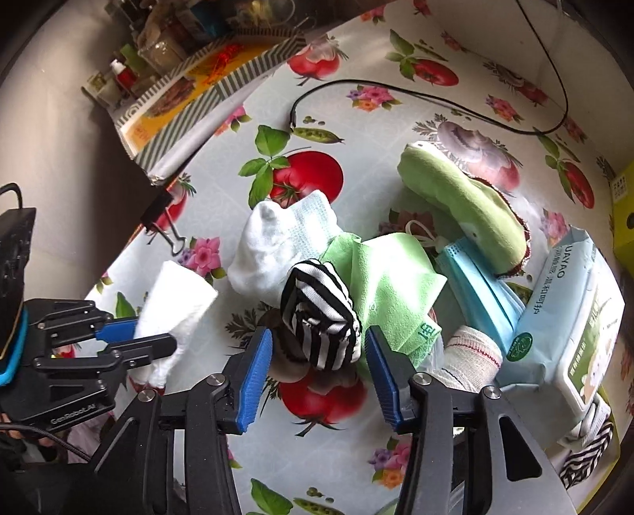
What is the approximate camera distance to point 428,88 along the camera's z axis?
8.39 inches

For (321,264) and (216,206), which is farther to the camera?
(216,206)

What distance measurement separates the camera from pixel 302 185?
0.676 ft

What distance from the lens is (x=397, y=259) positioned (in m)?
0.14

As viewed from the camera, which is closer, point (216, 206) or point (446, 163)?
point (446, 163)

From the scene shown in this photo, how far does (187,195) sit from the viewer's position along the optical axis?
0.23 metres

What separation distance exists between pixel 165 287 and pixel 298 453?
16.1cm

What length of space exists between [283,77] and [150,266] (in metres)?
0.27

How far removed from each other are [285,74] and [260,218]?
0.679 ft

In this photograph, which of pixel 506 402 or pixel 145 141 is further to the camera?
pixel 145 141

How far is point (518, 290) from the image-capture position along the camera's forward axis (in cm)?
15.1

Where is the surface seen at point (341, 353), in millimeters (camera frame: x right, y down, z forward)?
(15, 49, 135)

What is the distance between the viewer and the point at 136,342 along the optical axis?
0.406 feet

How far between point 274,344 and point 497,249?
172 mm

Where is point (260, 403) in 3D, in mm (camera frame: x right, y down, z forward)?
(-44, 107, 169)

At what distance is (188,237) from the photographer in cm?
21.7

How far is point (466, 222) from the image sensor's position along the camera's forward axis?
134mm
